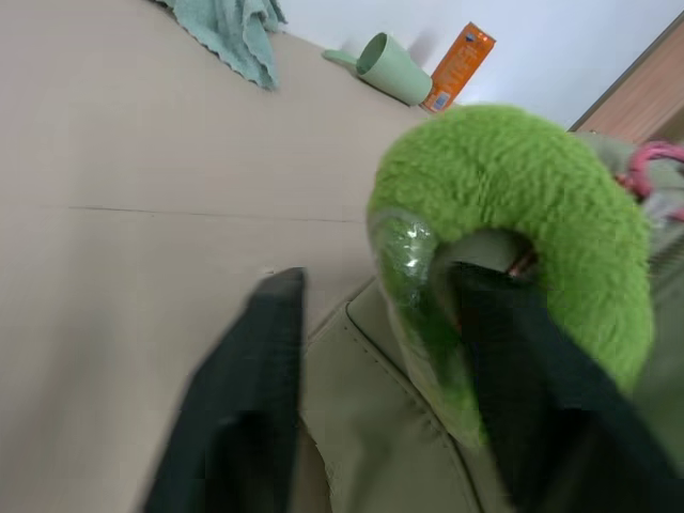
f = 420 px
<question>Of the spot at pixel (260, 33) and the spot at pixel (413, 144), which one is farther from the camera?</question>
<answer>The spot at pixel (260, 33).</answer>
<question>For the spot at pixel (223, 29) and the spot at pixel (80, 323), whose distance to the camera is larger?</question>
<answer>The spot at pixel (223, 29).</answer>
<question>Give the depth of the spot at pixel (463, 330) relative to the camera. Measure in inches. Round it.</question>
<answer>About 4 inches.</answer>
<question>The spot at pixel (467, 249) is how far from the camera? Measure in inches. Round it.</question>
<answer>About 4 inches.</answer>
